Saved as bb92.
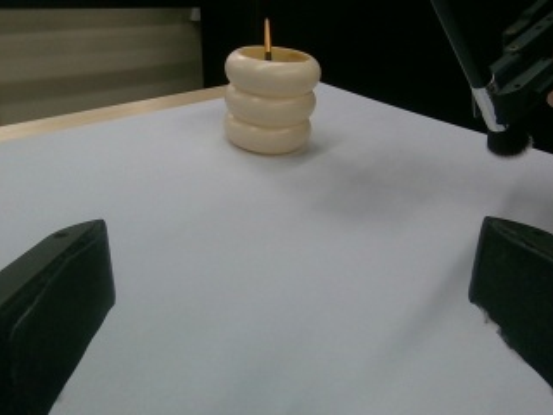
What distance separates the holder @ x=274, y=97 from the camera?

The holder @ x=274, y=97 sits about 0.381 m away.

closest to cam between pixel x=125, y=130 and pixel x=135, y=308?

Going with pixel x=135, y=308.

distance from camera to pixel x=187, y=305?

About 0.228 m.

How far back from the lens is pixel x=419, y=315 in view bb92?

It's about 0.245 m away.

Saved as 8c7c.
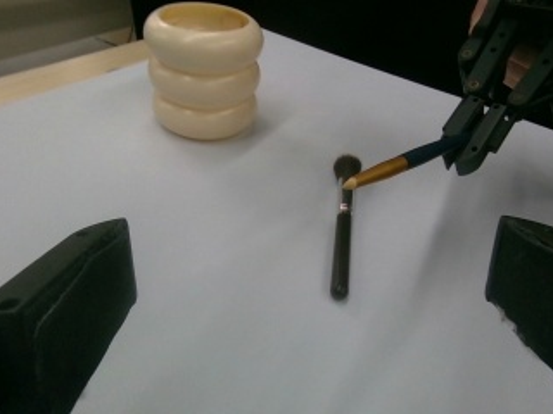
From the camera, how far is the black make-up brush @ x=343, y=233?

Estimated at 0.272 m.

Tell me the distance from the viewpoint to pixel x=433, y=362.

Approximately 0.217 m.

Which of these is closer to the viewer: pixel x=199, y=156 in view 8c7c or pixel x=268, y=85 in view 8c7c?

Going with pixel x=199, y=156 in view 8c7c.

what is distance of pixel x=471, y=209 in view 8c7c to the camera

Somewhere near 0.329 m.

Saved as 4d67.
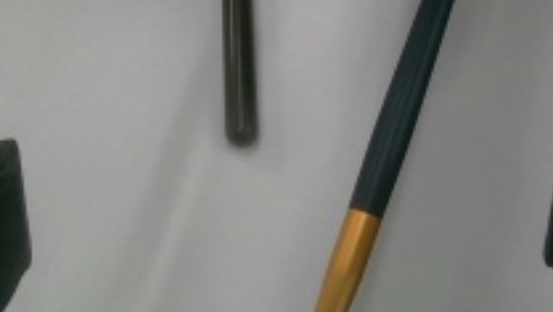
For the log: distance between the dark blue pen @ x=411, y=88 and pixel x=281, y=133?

That's roughly 0.085 m.

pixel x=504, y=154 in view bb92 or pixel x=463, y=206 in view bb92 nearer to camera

I'd say pixel x=504, y=154 in view bb92.

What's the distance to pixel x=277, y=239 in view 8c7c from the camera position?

Approximately 0.275 m.

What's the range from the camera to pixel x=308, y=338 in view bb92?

Depth: 0.220 m.

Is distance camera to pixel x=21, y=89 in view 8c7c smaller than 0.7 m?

Yes

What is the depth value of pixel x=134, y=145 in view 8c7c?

I'd say 0.337 m.

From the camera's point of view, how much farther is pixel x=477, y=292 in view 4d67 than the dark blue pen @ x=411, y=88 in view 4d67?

Roughly 0.074 m.

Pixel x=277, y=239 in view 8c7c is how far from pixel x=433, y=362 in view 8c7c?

roughly 0.126 m

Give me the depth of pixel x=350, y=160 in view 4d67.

0.212 m.

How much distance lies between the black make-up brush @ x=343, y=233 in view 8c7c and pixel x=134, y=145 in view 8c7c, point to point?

I get 0.202 m.

